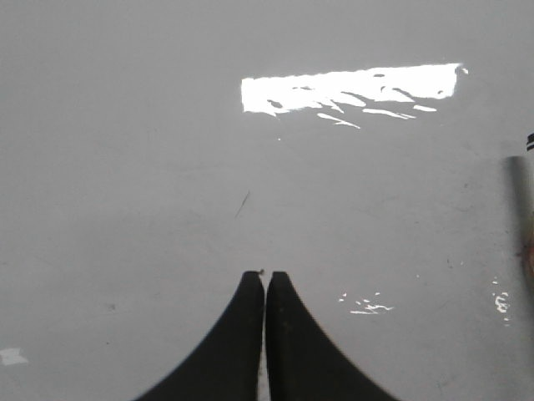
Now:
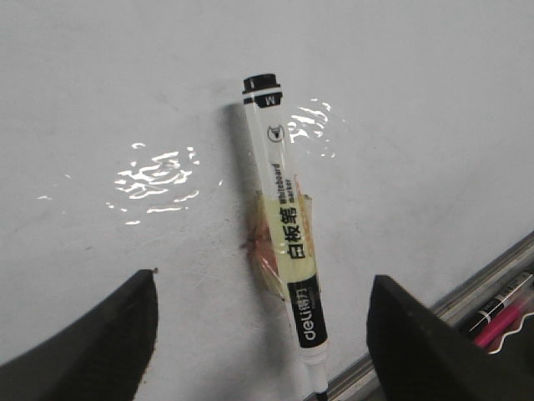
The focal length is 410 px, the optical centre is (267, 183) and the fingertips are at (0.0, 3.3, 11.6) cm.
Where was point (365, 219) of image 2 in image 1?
out of view
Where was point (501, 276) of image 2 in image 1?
out of view
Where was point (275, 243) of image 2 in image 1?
out of view
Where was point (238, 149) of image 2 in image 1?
[518, 187]
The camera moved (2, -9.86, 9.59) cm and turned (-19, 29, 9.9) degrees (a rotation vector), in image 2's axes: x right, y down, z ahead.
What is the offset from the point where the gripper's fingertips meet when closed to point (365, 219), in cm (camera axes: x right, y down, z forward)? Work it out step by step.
Same point in image 1: out of view, so can't triangulate
Estimated depth ≈ 21.6 cm
Right of the camera = (x − centre x) × depth ÷ focal length = (365 − 267) × 21.6 ÷ 410 = 5.2 cm
Down from the camera = (y − centre y) × depth ÷ focal length = (219 − 183) × 21.6 ÷ 410 = 1.9 cm
From the fingertips = (right, down, depth) − fingertips = (5.2, 1.9, 21.6) − (0.0, 3.3, 11.6) = (5.2, -1.4, 10.0) cm
Between the fingers? no
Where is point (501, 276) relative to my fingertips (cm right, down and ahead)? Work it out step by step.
Same point in image 1: out of view, so can't triangulate
Estimated depth ≈ 28.9 cm
Right of the camera ≈ 16.3 cm
Down from the camera ≈ 6.4 cm
From the fingertips = (right, down, depth) − fingertips = (16.3, 6.4, 28.9) − (0.0, 3.3, 11.6) = (16.3, 3.1, 17.3) cm
Between the fingers? no
